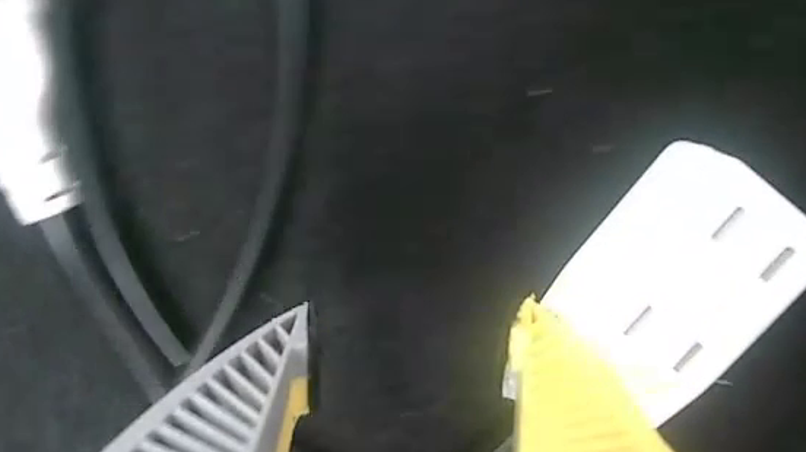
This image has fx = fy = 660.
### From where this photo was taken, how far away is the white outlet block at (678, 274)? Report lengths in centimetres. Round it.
about 13 centimetres

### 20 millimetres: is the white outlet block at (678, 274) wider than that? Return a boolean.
true

